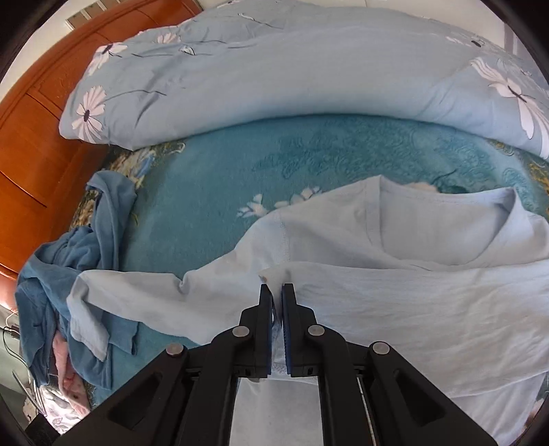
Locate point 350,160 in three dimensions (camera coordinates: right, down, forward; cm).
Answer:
(8.3, -8.1, 20.7)

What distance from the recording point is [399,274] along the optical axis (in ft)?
0.392

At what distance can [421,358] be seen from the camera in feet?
0.316

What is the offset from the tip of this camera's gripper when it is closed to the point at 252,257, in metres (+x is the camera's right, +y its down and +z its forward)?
(-0.018, -0.020, 0.032)

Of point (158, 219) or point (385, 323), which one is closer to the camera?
point (385, 323)

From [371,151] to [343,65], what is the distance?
13.8cm

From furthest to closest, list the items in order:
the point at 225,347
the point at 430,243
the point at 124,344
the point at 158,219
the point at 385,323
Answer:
the point at 158,219, the point at 124,344, the point at 430,243, the point at 385,323, the point at 225,347

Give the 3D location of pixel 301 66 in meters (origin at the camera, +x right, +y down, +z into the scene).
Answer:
(0.041, -0.249, 0.232)

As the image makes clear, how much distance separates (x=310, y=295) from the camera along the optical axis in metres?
0.126

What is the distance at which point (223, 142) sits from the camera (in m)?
0.296

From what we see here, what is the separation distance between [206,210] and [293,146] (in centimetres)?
13.4

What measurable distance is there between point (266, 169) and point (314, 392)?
233 millimetres

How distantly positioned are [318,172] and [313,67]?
170mm

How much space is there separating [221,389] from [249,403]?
0.134 meters

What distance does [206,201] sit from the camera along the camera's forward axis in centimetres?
25.6

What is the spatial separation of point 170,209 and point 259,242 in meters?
0.184

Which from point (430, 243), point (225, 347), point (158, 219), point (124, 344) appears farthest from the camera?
point (158, 219)

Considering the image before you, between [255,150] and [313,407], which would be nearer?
[313,407]

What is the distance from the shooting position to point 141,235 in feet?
0.920

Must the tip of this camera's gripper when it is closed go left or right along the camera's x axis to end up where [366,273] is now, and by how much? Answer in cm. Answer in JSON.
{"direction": "right", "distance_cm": 5.9}

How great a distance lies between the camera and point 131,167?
40.7 centimetres

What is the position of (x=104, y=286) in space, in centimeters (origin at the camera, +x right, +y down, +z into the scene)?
(-18.5, 5.6, 16.9)

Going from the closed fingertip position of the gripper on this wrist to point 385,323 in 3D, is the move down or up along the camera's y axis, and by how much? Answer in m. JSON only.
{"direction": "down", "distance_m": 0.019}

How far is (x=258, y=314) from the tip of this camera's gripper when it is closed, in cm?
4.2

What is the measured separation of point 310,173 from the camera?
0.716ft

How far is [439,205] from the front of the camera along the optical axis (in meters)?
0.152

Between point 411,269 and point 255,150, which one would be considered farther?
point 255,150
